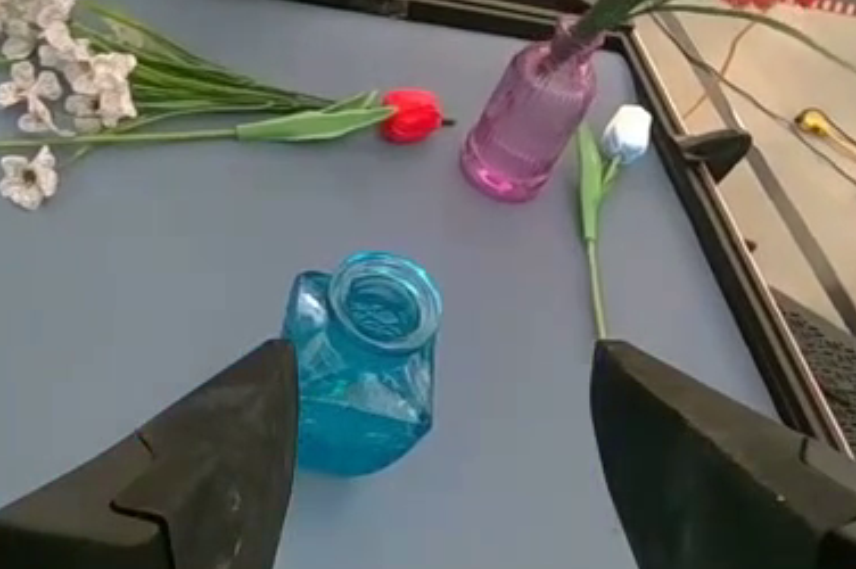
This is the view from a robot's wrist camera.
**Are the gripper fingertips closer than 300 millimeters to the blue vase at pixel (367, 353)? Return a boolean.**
True

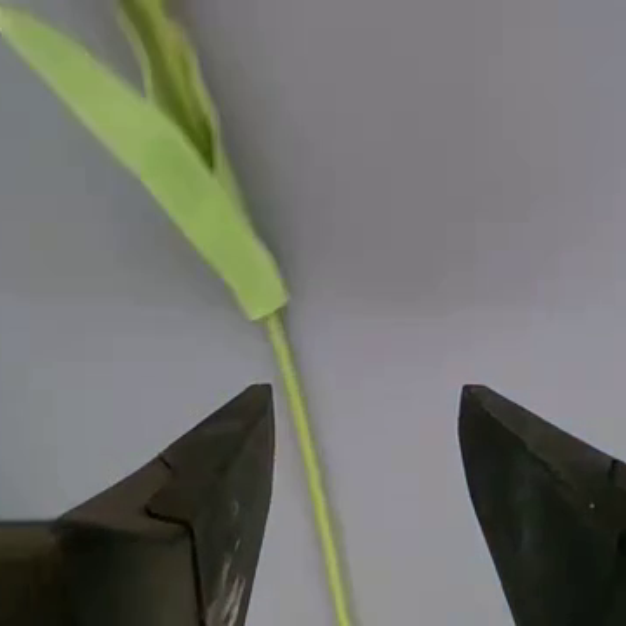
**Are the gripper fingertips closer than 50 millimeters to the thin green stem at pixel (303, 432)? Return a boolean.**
False

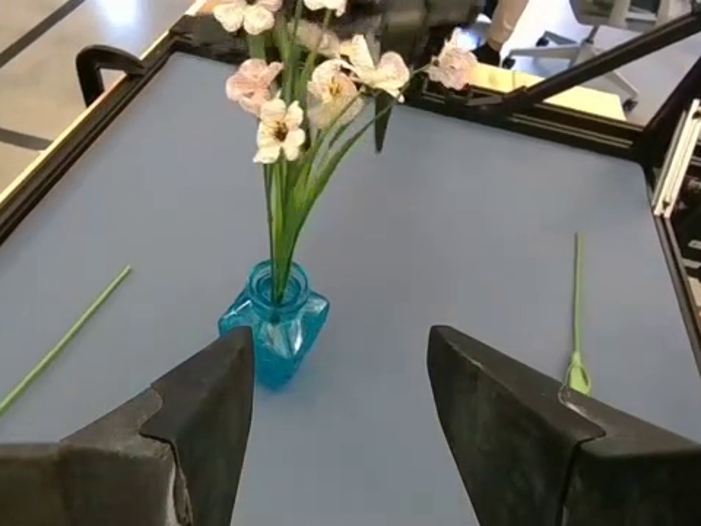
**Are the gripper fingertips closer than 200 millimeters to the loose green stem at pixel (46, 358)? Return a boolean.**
False

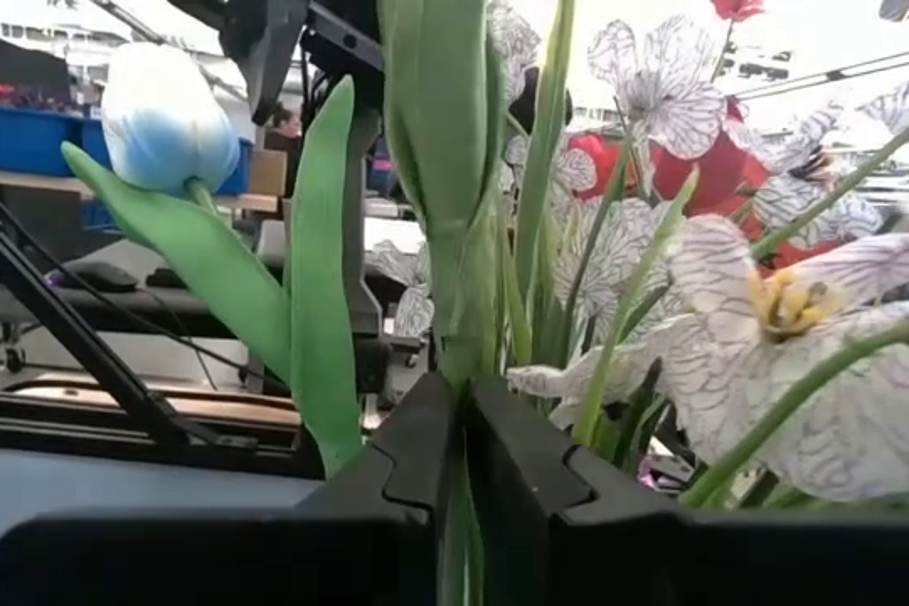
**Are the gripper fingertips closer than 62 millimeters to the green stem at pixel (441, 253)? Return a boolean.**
True

